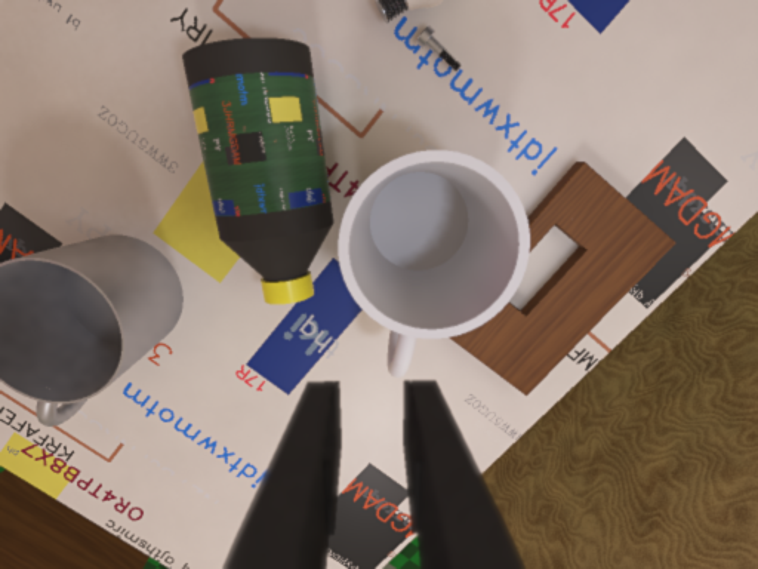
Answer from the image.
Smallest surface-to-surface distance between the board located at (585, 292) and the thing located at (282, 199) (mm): 86 millimeters
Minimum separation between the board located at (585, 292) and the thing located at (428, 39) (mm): 92 millimeters
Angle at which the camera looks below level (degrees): 74°
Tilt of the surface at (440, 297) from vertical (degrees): 5°
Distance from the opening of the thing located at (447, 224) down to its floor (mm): 89 millimeters
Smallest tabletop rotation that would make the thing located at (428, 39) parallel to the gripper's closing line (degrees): 41°
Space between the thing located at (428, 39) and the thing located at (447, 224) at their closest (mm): 53 millimeters
